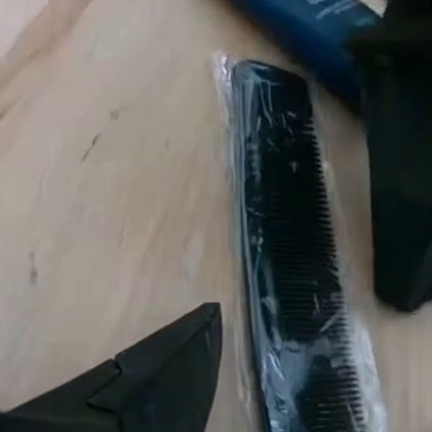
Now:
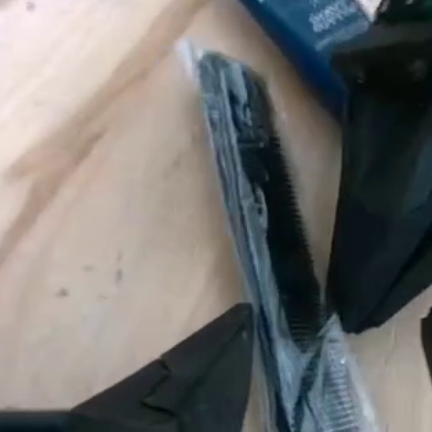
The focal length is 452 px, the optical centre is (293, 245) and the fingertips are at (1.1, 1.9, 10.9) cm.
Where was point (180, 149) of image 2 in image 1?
[97, 127]
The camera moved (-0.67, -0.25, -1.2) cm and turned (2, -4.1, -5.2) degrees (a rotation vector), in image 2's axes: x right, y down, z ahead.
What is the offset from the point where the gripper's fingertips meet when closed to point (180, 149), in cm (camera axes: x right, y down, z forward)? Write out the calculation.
Match in image 1: (97, 127)
Lens distortion: small
With the camera's turn undone = (97, 127) rotated by (-2, 4.1, 5.2) degrees = (146, 131)
Shift in x = 146 - 180 = -34 px
Pixels from centre = 146 - 293 = -147 px
Depth = (focal length × move right - pixels from centre × move ahead) / shift = (452 × (-0.67) - (-147) × (-1.2)) / (-34) = (-302.84 - 176.4) / (-34) = -479.24 / (-34) = 14.1 cm
Right of the camera = (x - centre x) × depth / focal length = (180 - 293) × 14.1 / 452 = -3.5 cm
Down from the camera = (y - centre y) × depth / focal length = (149 - 245) × 14.1 / 452 = -3.0 cm
Offset = (right, down, depth) - fingertips = (-3.5, -3.0, 14.1) - (1.1, 1.9, 10.9) = (-4.6, -4.9, 3.2) cm
If I closed now, would that point be between the fingertips? no
